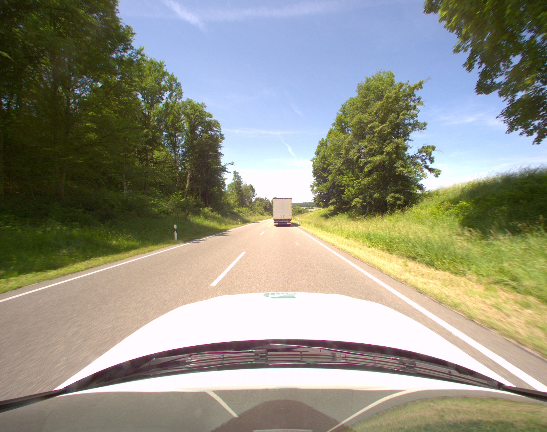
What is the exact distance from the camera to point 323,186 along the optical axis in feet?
106

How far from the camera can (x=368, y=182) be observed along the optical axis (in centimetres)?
1857

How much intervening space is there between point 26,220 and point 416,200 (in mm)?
27560

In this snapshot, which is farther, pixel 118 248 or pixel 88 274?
pixel 118 248

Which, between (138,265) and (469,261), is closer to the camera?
(469,261)

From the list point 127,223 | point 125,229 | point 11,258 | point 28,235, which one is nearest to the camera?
point 11,258

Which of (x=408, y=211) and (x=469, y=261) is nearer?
(x=469, y=261)

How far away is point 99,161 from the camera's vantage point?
1217 centimetres

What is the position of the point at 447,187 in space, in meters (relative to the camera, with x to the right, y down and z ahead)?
(16.48, -2.56, 19.76)

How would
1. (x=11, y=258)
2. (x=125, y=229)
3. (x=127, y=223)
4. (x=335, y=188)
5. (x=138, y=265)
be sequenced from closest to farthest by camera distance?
(x=138, y=265), (x=11, y=258), (x=125, y=229), (x=127, y=223), (x=335, y=188)

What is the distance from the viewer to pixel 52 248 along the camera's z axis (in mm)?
9049

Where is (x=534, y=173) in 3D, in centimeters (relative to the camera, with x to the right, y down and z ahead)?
(1522, -242, 1211)

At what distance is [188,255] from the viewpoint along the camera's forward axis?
8.11m

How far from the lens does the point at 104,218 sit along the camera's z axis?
1581cm

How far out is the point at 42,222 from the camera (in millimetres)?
12409

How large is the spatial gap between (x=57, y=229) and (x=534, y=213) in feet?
68.0

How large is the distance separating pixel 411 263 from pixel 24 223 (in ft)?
63.1

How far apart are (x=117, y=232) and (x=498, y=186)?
958 inches

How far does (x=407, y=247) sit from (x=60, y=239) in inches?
604

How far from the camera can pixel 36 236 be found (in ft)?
30.3

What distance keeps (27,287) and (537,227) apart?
13.9 m

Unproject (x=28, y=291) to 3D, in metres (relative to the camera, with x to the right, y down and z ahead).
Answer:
(-5.33, 1.61, 4.38)

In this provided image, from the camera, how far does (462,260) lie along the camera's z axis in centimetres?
534
